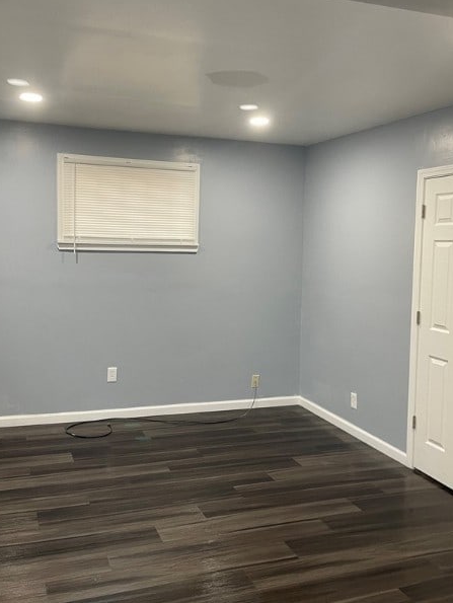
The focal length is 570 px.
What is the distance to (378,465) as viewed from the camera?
4.13 metres

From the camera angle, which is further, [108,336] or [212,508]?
[108,336]

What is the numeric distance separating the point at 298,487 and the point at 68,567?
1.56 m

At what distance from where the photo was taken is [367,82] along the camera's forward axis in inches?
125

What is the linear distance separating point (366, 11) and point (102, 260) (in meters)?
3.08

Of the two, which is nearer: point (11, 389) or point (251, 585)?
point (251, 585)

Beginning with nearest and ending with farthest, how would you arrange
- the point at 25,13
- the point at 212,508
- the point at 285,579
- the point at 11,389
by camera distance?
the point at 25,13
the point at 285,579
the point at 212,508
the point at 11,389

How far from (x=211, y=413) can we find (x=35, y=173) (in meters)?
2.53

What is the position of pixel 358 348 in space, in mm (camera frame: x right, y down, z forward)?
(1050, 370, 4647)

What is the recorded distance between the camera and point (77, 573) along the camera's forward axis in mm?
2642

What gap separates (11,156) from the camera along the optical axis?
441 centimetres

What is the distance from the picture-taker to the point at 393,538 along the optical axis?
3099 millimetres

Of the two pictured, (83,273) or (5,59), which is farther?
(83,273)

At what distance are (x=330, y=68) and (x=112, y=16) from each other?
1.19 metres

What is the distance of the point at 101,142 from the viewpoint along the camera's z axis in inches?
182

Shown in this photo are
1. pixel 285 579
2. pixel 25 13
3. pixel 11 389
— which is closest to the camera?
pixel 25 13

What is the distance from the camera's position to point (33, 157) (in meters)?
4.46

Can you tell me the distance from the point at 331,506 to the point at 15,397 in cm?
261

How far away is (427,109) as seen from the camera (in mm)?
3785

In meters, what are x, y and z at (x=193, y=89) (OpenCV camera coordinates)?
(-0.20, -1.26, 3.37)

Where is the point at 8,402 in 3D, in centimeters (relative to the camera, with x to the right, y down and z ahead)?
(-175, 81, 457)

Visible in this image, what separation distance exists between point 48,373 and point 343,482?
2444mm

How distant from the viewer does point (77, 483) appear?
361cm
